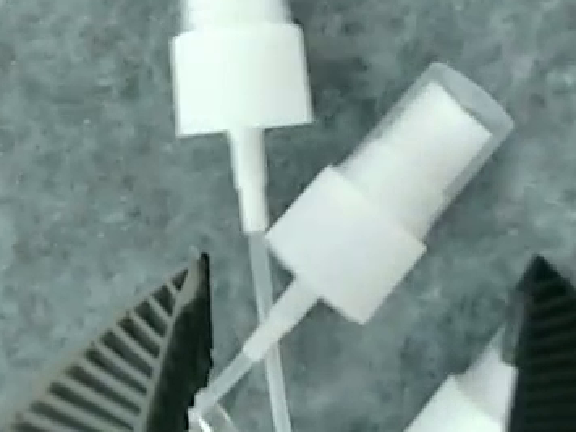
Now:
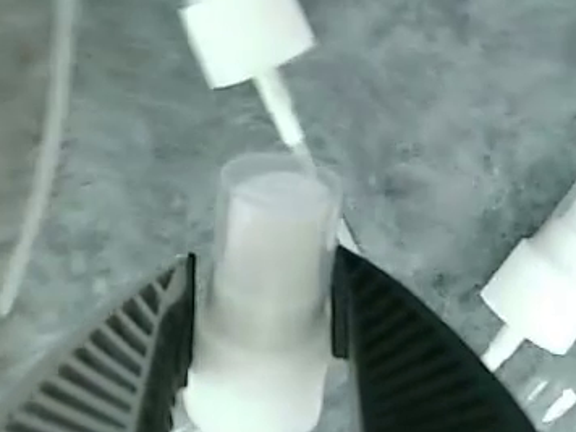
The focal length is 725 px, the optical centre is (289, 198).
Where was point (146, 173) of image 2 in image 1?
[6, 277]
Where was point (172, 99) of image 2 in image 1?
[37, 188]
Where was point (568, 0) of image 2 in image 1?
[484, 87]
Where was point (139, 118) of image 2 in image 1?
[0, 210]
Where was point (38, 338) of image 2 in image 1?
out of view
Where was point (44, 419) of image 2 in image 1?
on the gripper
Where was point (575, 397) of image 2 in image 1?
out of view
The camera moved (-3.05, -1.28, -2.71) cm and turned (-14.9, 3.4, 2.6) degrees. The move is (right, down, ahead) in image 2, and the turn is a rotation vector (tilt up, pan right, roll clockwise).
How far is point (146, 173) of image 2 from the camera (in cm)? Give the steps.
Same point in image 1: (6, 277)
Lens distortion: small
Without the rotation = (6, 277) rotated by (14.9, -3.4, -2.6) degrees = (-46, 101)
Shift in x = -46 − 146 = -192 px
Pixels from centre = -46 − 289 = -335 px
Depth = (focal length × move right − pixels from centre × move ahead) / shift = (725 × (-3.05) − (-335) × (-2.71)) / (-192) = (-2211.25 − 907.85) / (-192) = -3119.1 / (-192) = 16.2 cm
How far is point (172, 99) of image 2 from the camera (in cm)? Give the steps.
Same point in image 1: (37, 188)
Lens distortion: small
Without the rotation = (37, 188) rotated by (14.9, -3.4, -2.6) degrees = (-28, 5)
Shift in x = -28 − 172 = -200 px
Pixels from centre = -28 − 289 = -317 px
Depth = (focal length × move right − pixels from centre × move ahead) / shift = (725 × (-3.05) − (-317) × (-2.71)) / (-200) = (-2211.25 − 859.07) / (-200) = -3070.32 / (-200) = 15.4 cm
